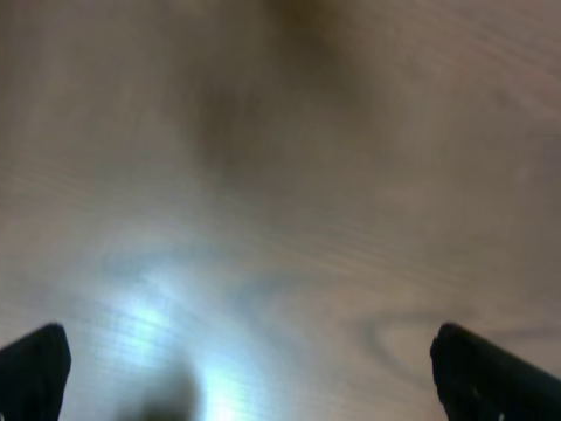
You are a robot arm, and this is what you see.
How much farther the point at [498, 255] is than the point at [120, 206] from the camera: 7 cm.
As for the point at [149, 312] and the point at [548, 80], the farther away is the point at [548, 80].
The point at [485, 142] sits 35 cm from the camera.
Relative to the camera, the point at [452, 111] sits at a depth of 34 cm.
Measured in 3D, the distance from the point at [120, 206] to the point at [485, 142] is 31 cm.
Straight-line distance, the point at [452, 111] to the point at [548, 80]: 10 cm.
